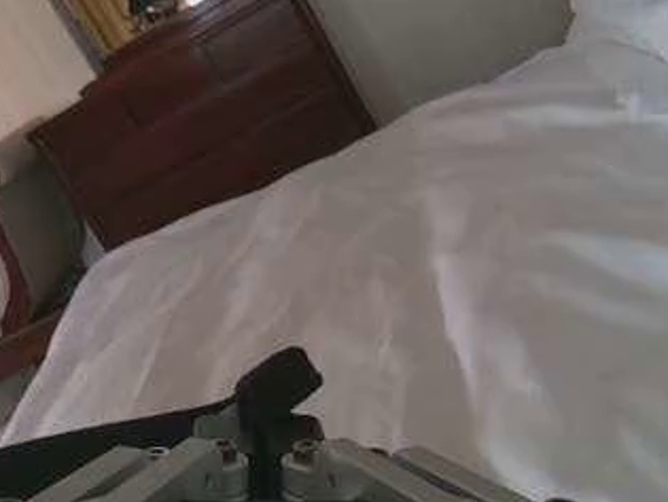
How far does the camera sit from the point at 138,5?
10.707 ft

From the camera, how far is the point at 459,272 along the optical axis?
2.882ft

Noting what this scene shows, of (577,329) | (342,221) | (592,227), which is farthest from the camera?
(342,221)

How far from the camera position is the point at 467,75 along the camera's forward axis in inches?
134.30

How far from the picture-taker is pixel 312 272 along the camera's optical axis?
1081 millimetres

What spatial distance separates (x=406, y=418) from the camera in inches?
27.81

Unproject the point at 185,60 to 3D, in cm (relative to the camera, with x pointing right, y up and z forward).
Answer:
(-53.3, 68.6, 292.9)

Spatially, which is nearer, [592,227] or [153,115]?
[592,227]

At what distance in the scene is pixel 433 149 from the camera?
1314mm

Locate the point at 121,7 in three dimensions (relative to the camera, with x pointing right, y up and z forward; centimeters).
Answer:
(-85.7, 99.0, 326.3)

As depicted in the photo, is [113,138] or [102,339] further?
[113,138]

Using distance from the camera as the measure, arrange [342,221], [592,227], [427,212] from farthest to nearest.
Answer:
[342,221] → [427,212] → [592,227]

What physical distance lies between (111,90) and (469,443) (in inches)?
102.37

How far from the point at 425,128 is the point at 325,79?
1583mm

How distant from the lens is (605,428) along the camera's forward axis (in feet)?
1.936

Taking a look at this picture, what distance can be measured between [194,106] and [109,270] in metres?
1.529

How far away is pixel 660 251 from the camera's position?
28.97 inches

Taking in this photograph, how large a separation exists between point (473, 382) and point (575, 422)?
0.114 m

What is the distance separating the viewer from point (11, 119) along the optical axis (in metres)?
3.458

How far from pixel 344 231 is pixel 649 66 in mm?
451

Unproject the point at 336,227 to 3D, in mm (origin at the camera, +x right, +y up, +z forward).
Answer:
(0, 33, 1179)

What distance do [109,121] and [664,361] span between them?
266.9cm

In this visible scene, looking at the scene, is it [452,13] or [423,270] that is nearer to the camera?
[423,270]
